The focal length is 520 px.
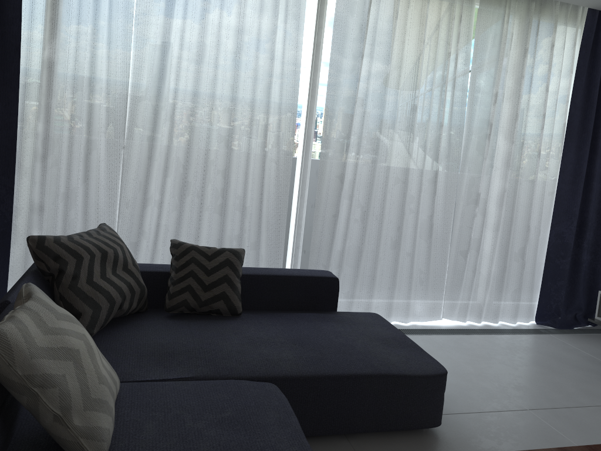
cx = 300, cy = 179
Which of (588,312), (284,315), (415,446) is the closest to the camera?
(415,446)

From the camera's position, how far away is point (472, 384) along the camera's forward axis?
295 cm

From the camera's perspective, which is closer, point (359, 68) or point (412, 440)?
point (412, 440)

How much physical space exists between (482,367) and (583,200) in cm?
190

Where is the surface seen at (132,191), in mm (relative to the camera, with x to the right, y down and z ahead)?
(-1082, 77, 3349)

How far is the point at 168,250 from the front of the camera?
3.42m

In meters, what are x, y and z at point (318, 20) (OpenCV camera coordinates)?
(0.13, -1.11, 3.64)

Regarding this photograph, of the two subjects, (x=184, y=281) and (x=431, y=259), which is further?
(x=431, y=259)

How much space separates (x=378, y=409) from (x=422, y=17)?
104 inches

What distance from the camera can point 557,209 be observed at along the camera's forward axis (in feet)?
13.7

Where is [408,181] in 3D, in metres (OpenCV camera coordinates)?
(0.79, 0.01, 3.77)

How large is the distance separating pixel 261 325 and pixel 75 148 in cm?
163

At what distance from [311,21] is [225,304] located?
2.07 m

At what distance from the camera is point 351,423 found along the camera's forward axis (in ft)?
7.28

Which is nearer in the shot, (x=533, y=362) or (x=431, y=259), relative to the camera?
(x=533, y=362)

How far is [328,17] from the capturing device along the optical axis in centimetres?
376

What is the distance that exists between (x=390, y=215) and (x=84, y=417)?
2752 mm

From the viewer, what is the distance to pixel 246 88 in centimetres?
350

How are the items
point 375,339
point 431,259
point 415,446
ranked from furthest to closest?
point 431,259
point 375,339
point 415,446

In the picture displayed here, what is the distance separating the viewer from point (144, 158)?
3.32 m

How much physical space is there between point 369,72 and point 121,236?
6.57 ft

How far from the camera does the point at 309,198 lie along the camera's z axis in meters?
3.83

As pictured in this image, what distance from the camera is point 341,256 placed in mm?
3689
